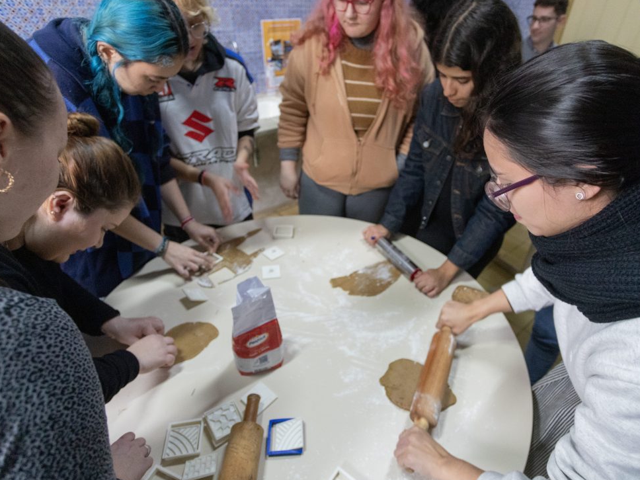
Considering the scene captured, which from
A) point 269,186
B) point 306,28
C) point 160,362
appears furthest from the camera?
point 269,186

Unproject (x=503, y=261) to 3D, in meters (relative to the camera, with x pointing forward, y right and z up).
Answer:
(2.87, 1.42, -0.17)

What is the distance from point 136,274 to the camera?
4.77 feet

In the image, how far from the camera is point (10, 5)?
186cm

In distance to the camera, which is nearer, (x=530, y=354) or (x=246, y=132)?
(x=530, y=354)

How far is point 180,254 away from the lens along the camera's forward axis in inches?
56.7

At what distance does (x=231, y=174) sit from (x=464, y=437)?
159cm

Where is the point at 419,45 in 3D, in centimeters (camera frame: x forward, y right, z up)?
(173, 47, 91)

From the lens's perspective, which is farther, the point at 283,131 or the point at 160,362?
the point at 283,131

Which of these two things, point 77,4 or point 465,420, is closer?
point 465,420

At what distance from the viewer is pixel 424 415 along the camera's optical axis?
2.99 feet

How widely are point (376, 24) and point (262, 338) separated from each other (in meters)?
1.44

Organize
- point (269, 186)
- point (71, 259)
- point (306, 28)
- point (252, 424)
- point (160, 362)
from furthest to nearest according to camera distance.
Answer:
point (269, 186), point (306, 28), point (71, 259), point (160, 362), point (252, 424)

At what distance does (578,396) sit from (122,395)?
1.23 m

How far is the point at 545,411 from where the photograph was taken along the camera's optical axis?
105 centimetres

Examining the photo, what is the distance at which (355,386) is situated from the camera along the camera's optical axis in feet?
3.41

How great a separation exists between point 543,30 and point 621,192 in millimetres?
2806

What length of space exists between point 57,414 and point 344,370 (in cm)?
76

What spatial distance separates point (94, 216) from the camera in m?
1.09

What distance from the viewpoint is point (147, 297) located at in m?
1.35

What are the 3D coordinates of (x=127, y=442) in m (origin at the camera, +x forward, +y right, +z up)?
(0.89, -0.44, -0.46)

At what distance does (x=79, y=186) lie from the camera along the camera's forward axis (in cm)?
103

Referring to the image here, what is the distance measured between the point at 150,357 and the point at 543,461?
1064 millimetres
